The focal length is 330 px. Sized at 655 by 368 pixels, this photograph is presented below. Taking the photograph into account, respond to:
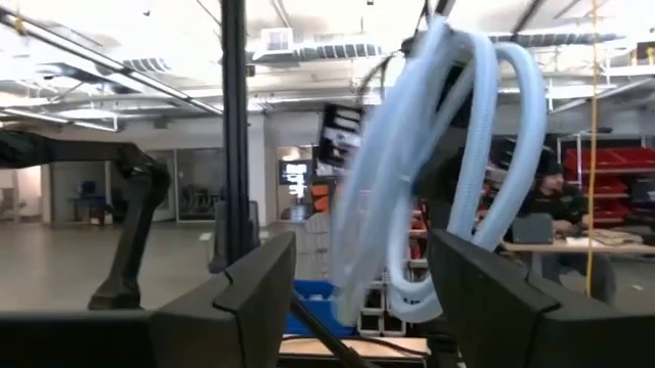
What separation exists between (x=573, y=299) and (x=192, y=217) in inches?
213.46

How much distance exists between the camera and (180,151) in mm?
5059

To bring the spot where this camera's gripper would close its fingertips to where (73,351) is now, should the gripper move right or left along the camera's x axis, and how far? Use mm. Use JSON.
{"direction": "left", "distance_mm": 38}

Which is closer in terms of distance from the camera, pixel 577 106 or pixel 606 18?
pixel 606 18

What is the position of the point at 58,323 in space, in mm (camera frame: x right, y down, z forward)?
(-29, 15, 35)

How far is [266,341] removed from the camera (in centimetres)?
7.3

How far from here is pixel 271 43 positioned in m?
3.54

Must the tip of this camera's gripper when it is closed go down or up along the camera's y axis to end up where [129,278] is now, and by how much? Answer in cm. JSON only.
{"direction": "down", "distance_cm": 16.4}

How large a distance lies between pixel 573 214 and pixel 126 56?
452.7 cm

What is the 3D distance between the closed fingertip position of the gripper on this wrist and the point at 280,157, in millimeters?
4903

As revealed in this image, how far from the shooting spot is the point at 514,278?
0.07 m

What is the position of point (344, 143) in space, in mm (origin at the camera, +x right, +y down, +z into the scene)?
(14, -38, 301)

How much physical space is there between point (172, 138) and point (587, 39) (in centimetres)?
542.9

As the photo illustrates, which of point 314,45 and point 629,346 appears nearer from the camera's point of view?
point 629,346

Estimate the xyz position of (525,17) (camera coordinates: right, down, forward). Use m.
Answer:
(2.032, -1.734, 3.369)

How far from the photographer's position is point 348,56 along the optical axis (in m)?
3.64

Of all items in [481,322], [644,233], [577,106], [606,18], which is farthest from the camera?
[577,106]

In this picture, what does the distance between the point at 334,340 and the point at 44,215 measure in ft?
19.49

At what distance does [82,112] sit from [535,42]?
5967 millimetres

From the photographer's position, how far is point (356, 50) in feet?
11.65

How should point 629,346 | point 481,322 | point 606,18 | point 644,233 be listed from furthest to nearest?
point 606,18 → point 644,233 → point 481,322 → point 629,346

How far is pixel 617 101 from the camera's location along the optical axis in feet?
13.74

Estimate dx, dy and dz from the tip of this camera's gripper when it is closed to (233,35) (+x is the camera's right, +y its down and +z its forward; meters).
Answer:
(-0.178, -0.285, 0.472)

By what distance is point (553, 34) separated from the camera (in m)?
3.45

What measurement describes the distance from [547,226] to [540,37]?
2549 millimetres

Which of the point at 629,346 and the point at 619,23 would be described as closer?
the point at 629,346

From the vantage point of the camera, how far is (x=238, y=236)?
1.924 ft
